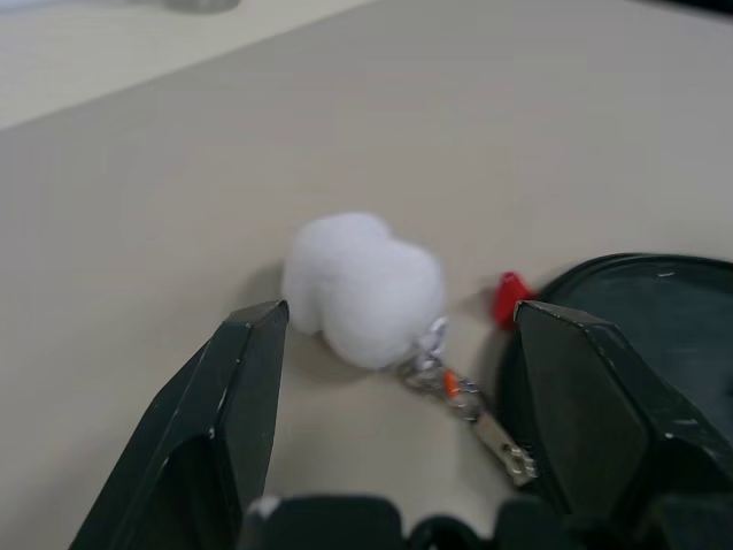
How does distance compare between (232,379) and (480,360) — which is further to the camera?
(480,360)

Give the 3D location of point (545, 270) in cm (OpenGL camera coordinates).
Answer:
(8.1, 0.2, -20.5)

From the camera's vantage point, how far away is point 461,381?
164 millimetres

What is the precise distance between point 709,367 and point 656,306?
30mm

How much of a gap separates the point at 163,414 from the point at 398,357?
0.11 meters

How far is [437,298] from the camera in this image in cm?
17.0

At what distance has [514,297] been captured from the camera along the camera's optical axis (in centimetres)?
18.7

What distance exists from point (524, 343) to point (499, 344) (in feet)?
0.25

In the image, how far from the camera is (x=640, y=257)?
0.21 meters

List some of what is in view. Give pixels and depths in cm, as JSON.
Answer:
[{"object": "fluffy white pompom", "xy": [360, 287], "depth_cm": 15.6}]

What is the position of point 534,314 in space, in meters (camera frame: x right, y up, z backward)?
(0.036, -0.008, -0.095)

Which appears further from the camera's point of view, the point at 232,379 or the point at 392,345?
the point at 392,345

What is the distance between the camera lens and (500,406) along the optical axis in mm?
158

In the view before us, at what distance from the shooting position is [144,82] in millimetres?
312

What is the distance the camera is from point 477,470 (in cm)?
14.4

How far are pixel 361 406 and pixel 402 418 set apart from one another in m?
0.01

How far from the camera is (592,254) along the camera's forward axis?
0.704 ft

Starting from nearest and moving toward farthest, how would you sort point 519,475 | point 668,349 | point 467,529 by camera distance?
point 467,529, point 519,475, point 668,349
